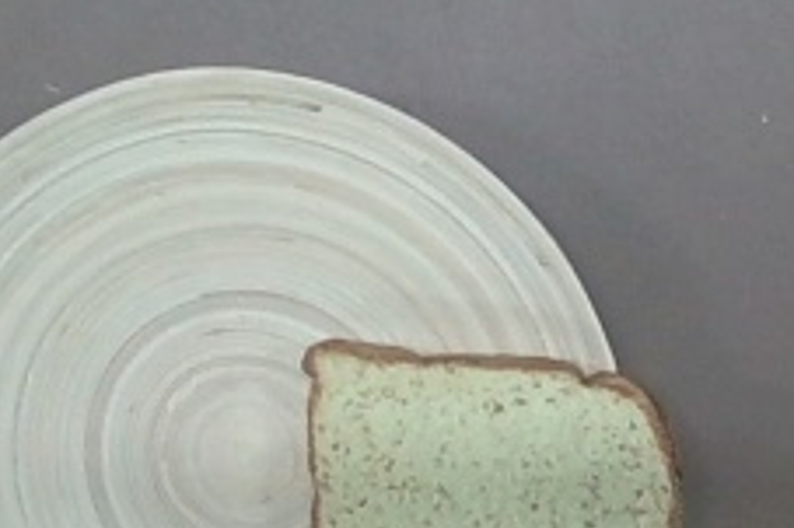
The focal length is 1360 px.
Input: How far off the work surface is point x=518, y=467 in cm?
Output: 4.8 cm.
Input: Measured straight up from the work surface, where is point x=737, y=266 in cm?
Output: 0.0 cm.
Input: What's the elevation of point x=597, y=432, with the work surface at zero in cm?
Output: 5.6 cm.
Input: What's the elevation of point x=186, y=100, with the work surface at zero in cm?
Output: 3.7 cm.
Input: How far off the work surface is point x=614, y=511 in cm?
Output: 5.7 cm.
